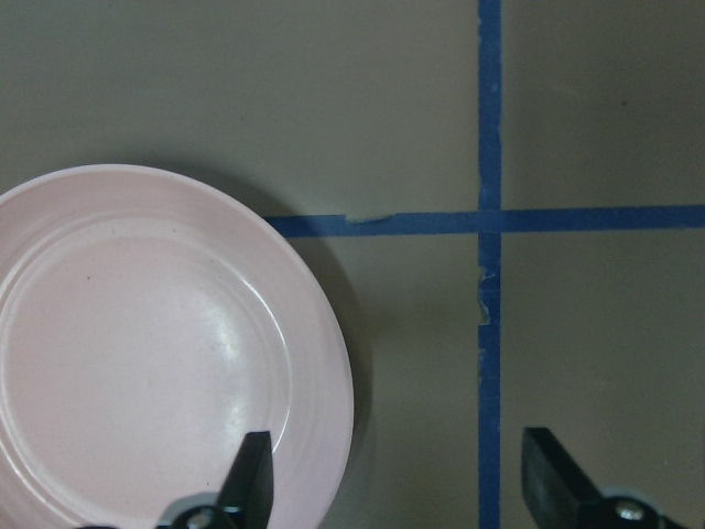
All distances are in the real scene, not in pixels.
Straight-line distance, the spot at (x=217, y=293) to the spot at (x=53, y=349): 8.5 cm.
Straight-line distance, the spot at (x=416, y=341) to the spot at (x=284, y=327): 6.1 cm.
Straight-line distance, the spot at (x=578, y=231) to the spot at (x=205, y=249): 16.7 cm.
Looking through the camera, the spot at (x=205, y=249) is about 23.2 cm away.
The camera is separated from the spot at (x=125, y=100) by 23.4 cm.
